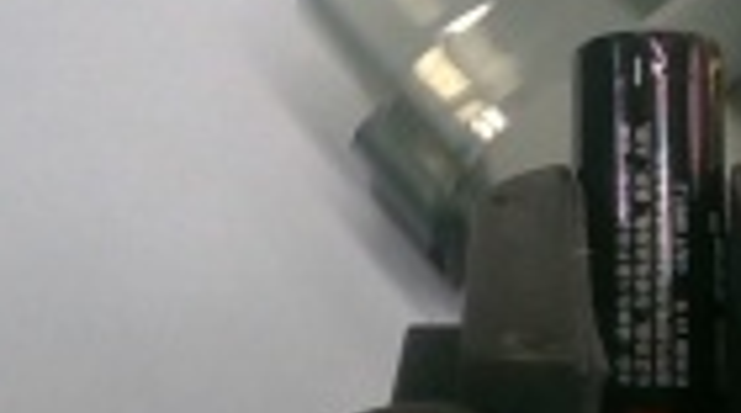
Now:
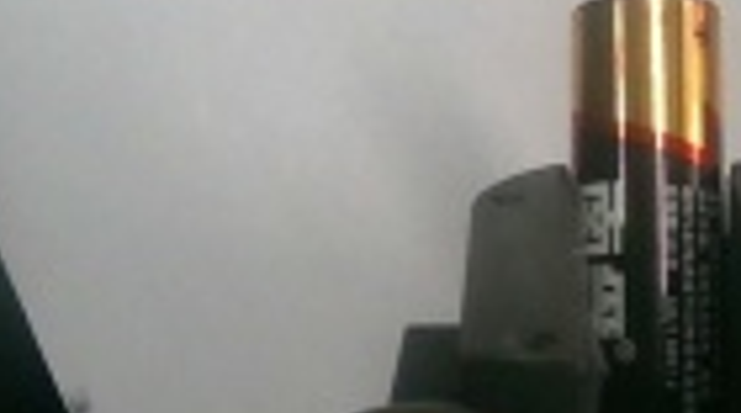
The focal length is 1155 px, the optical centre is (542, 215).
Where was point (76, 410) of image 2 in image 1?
out of view
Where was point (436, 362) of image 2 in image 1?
on the gripper
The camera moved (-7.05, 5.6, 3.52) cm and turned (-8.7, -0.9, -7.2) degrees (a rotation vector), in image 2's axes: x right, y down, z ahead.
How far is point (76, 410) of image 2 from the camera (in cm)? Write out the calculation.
Same point in image 1: out of view, so can't triangulate
Depth ~ 15.8 cm
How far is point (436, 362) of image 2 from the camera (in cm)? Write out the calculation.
Same point in image 1: it moves with the camera, so can't triangulate
Depth ~ 8.8 cm
